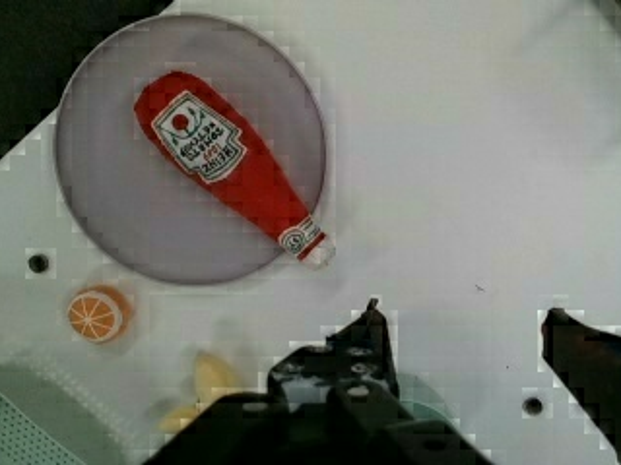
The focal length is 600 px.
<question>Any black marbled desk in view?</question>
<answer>no</answer>
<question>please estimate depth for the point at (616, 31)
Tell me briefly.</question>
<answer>Maybe 471 mm.</answer>
